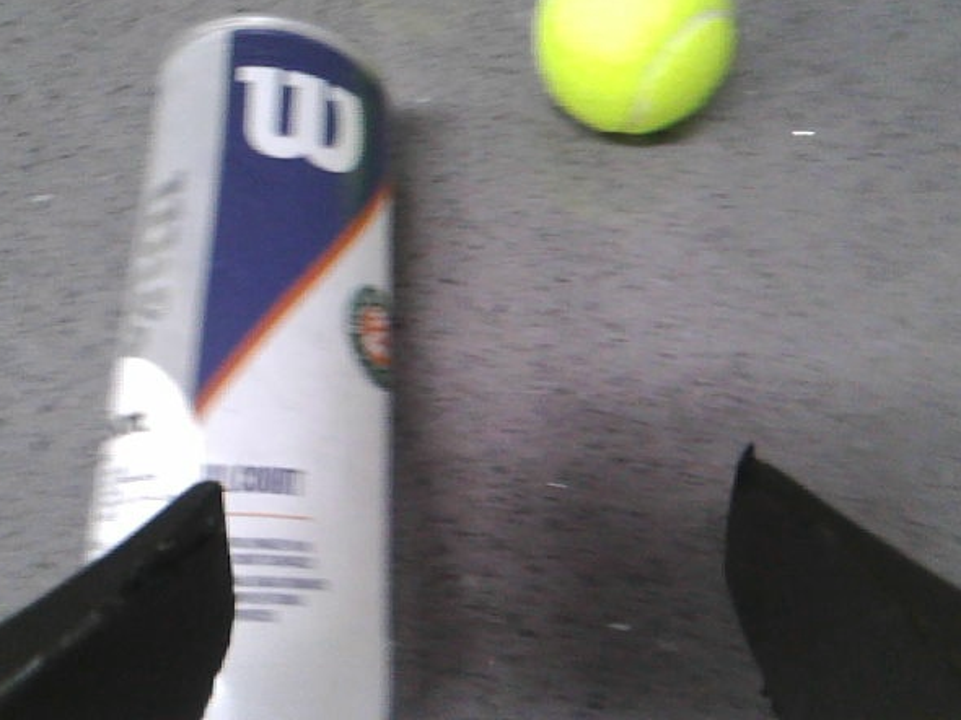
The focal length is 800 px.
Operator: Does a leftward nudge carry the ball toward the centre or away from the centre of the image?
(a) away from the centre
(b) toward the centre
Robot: b
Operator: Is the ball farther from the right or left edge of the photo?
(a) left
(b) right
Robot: a
